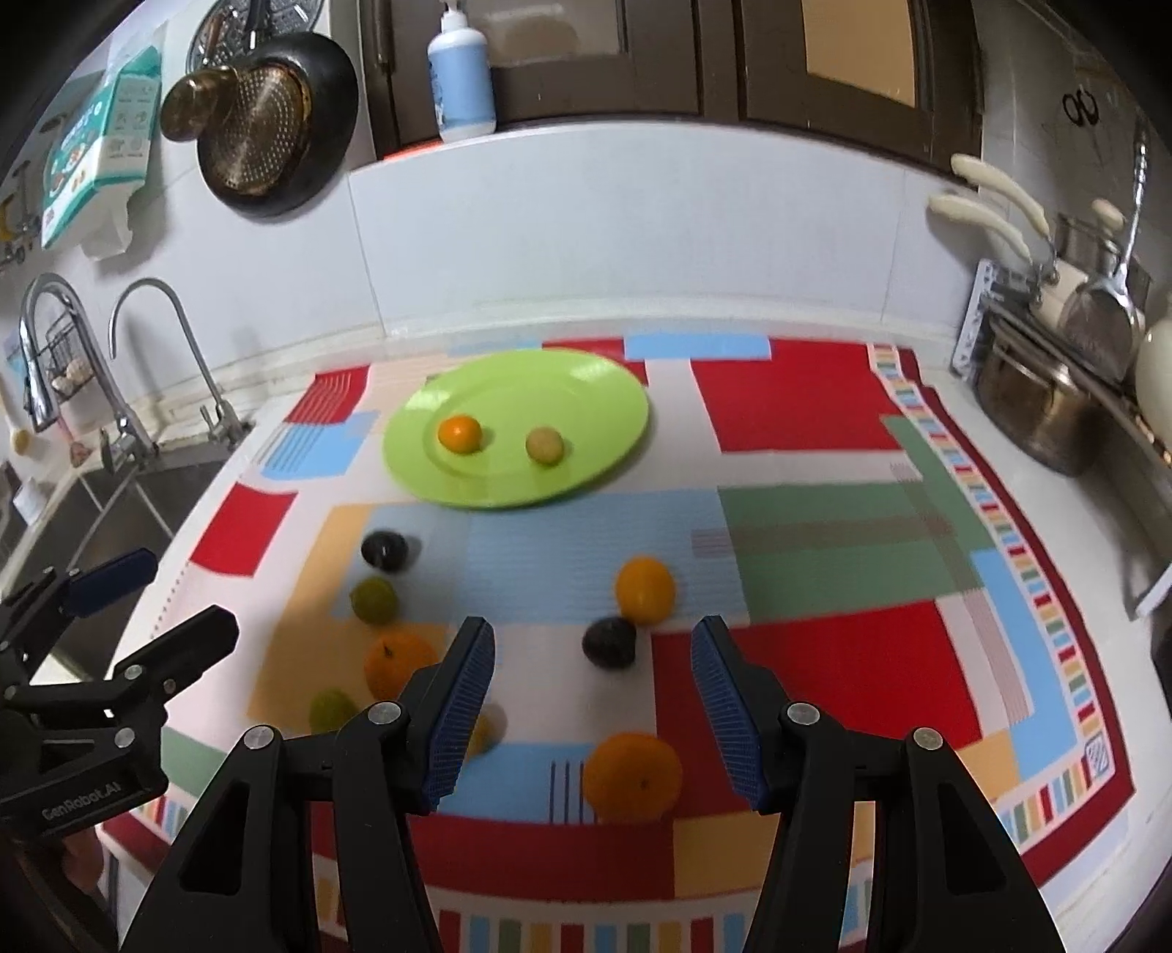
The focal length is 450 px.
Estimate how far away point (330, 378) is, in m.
0.46
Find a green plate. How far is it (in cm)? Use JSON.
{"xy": [584, 395], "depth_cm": 38.2}
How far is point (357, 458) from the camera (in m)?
0.36
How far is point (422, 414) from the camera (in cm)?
37.1
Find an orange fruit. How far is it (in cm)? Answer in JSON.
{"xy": [632, 779], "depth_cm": 14.7}
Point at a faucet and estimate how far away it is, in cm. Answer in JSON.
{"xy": [225, 428], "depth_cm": 40.9}
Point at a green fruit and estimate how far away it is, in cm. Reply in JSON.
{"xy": [372, 600], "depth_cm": 22.8}
